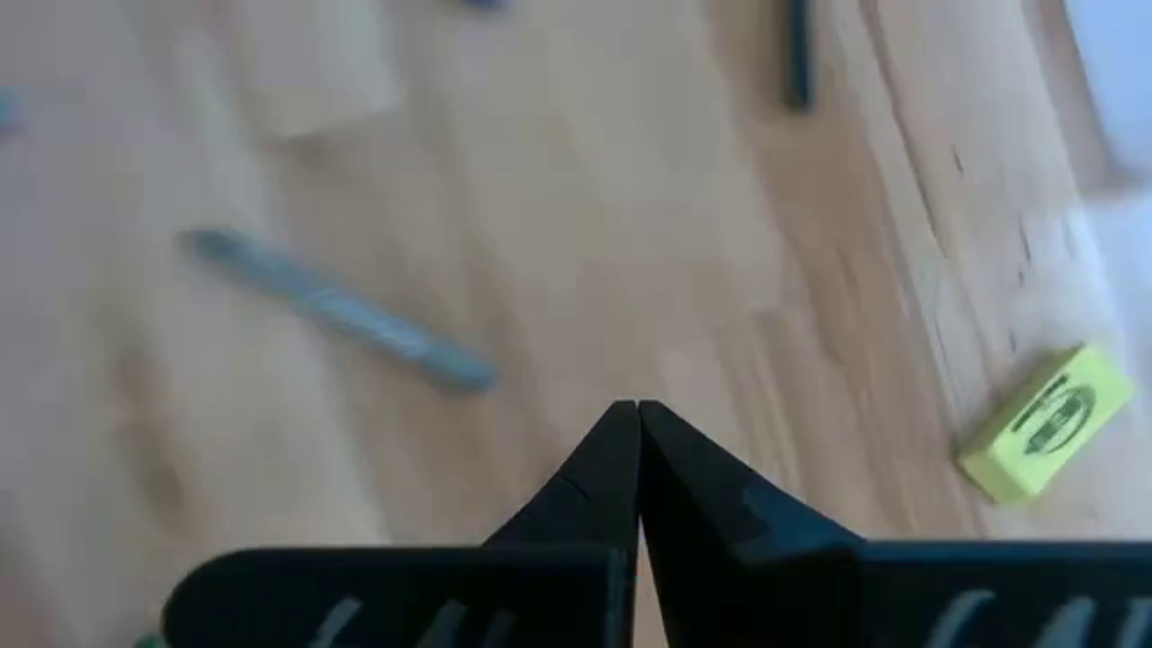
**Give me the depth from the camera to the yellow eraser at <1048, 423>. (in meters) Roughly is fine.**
Roughly 0.16 meters.

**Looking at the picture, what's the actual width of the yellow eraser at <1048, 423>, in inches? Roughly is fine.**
Just about 1 inch.

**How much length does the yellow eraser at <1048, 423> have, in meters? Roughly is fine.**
Around 0.05 meters, longest side.

